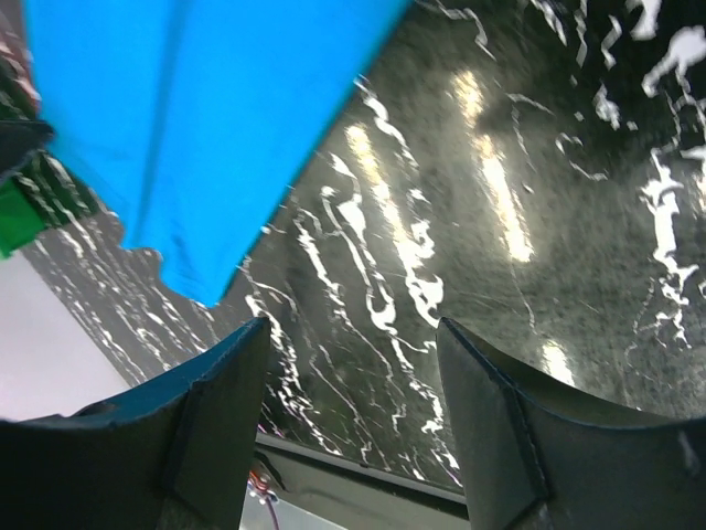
distance from camera to the point at x=527, y=151: 6.9 inches.
distance between the point at x=659, y=364 and the point at x=81, y=230: 21.5 inches.
the blue shirt at x=189, y=110 depth value: 10.2 inches.
